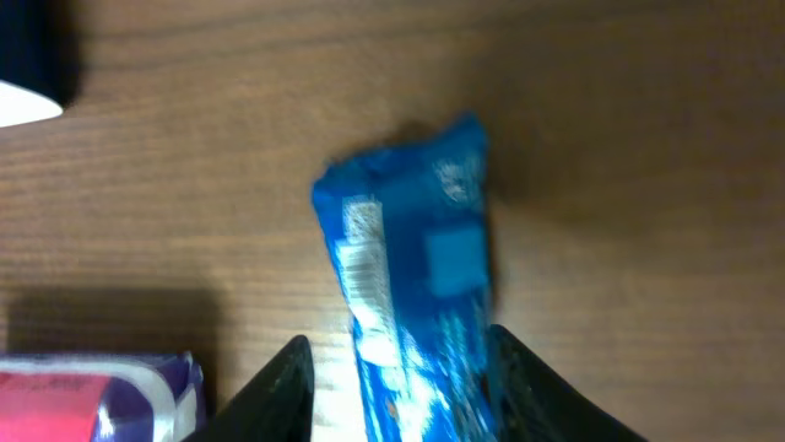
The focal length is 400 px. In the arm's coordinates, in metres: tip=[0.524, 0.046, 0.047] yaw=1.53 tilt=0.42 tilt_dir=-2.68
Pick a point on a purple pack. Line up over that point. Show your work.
Purple pack: pixel (77, 398)
Going straight down, the gripper lands at: (405, 333)
Error right in the picture ≈ -0.110 m
Error up in the picture ≈ -0.028 m
Picture right, in the arm's axes = (cos(yaw), sin(yaw)) = (cos(1.53), sin(1.53)) = (0.041, 0.999)
Picture up, in the arm's axes = (-sin(yaw), cos(yaw)) = (-0.999, 0.041)
Move = error right × picture right + error up × picture up = -0.110 × (0.041, 0.999) + (-0.028) × (-0.999, 0.041) = (0.023, -0.111) m
New position = tip + move = (0.524, 0.046) + (0.023, -0.111) = (0.547, -0.065) m
Length of the move = √(0.023² + (-0.111)²) = 0.113 m
Lined up before the move (within 0.02 m)? 0.113 ≥ 0.02, so no
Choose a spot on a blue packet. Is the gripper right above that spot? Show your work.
Blue packet: pixel (399, 204)
Going straight down, the gripper lands at: (405, 333)
Error right in the picture ≈ -0.003 m
Error up in the picture ≈ 0.038 m
Picture right, in the arm's axes = (cos(yaw), sin(yaw)) = (cos(1.53), sin(1.53)) = (0.041, 0.999)
Picture up, in the arm's axes = (-sin(yaw), cos(yaw)) = (-0.999, 0.041)
Move = error right × picture right + error up × picture up = -0.003 × (0.041, 0.999) + 0.038 × (-0.999, 0.041) = (-0.038, -0.001) m
New position = tip + move = (0.524, 0.046) + (-0.038, -0.001) = (0.486, 0.045) m
Length of the move = √((-0.038)² + (-0.001)²) = 0.038 m
Lined up (within 0.02 m)? 0.038 ≥ 0.02, so no
